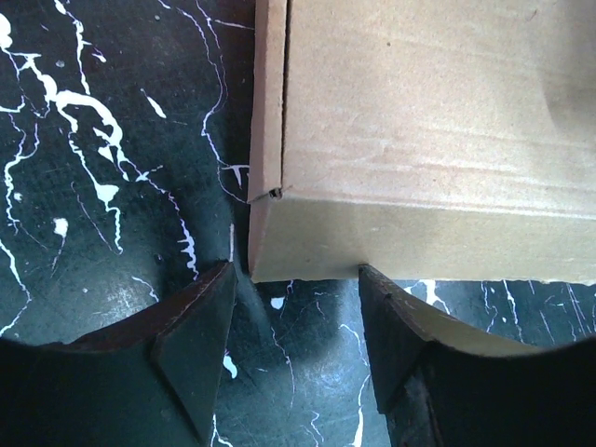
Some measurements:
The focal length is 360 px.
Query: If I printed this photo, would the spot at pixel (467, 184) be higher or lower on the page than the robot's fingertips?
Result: Higher
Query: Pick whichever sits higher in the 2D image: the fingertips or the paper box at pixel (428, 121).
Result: The paper box at pixel (428, 121)
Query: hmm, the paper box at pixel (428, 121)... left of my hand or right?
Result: Right
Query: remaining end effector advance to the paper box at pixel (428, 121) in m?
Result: Approximately 0.022 m
